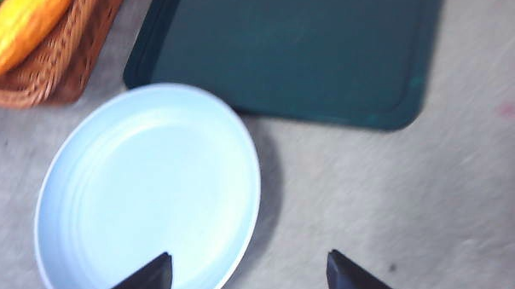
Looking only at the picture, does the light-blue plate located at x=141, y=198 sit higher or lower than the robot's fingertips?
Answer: The light-blue plate located at x=141, y=198 is higher in the picture.
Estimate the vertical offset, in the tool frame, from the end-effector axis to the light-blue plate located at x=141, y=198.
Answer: Go 2.7 inches down.
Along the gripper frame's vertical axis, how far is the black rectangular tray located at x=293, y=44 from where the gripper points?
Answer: The gripper should go 2.1 inches up.
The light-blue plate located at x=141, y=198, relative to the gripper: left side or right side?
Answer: Should be left.
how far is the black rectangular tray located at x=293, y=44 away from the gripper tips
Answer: Something like 9.7 inches.
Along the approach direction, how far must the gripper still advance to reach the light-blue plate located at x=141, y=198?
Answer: 7.6 inches in the pointing direction.
